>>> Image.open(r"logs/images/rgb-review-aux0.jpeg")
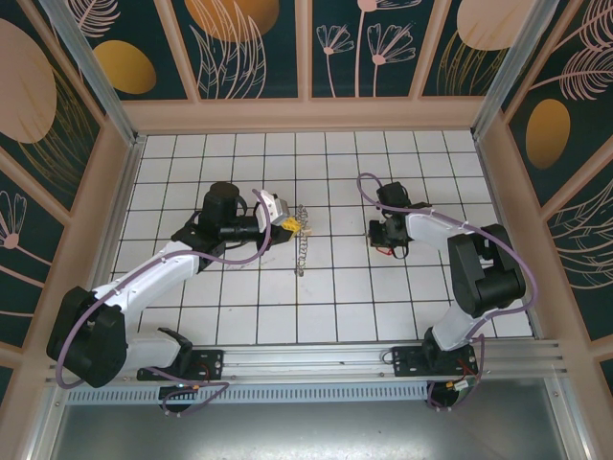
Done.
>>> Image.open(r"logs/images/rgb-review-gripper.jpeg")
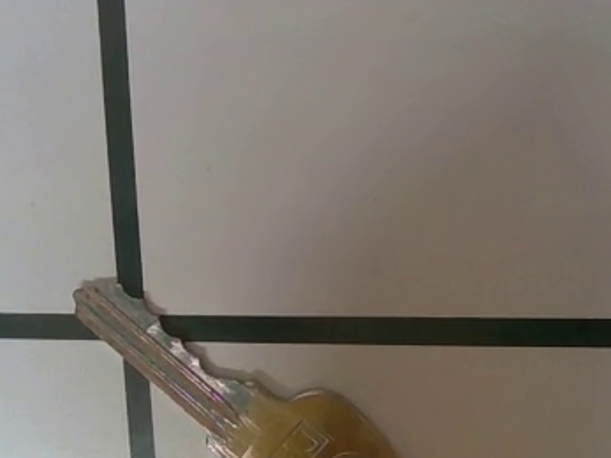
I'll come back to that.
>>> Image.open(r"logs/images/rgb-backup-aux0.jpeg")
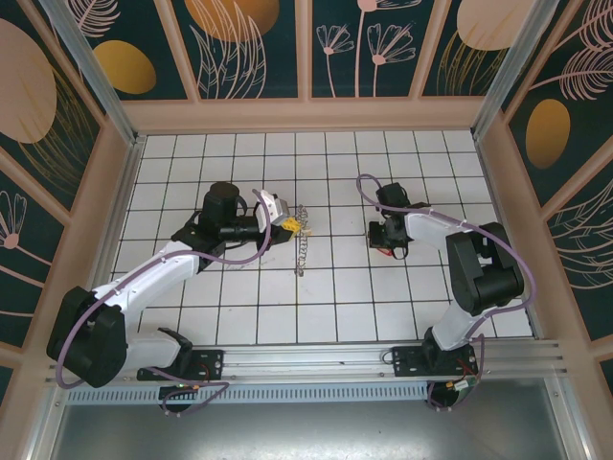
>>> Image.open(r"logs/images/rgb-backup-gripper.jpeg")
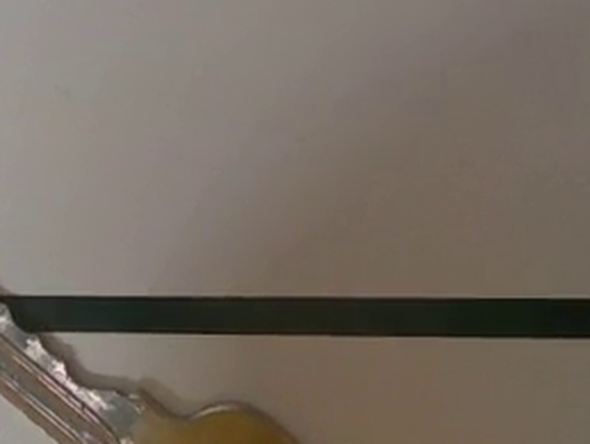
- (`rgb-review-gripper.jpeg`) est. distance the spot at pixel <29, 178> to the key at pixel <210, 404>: 0.042 m
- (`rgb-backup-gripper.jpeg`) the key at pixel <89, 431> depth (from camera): 0.094 m
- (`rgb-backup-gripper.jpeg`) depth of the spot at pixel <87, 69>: 0.088 m
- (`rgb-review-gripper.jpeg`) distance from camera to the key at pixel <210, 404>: 0.101 m
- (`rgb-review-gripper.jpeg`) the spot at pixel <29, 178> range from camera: 0.102 m
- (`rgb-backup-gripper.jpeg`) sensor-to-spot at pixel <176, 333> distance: 0.092 m
